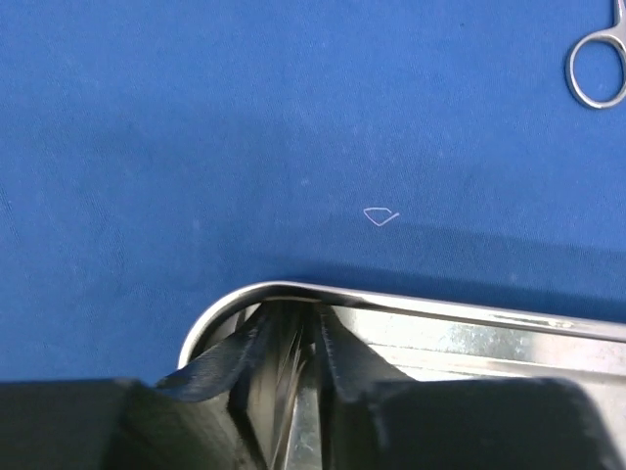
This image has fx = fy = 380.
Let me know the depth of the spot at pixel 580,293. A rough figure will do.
About 15 centimetres
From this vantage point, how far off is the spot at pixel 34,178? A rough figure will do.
About 14 centimetres
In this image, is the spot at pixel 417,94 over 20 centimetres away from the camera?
Nope
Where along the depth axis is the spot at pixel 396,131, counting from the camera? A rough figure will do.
About 14 centimetres
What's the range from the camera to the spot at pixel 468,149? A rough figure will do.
About 14 centimetres
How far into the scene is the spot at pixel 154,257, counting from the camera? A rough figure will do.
About 14 centimetres
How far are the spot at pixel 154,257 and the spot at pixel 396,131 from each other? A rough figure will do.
About 10 centimetres
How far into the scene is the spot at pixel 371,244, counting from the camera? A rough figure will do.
About 15 centimetres
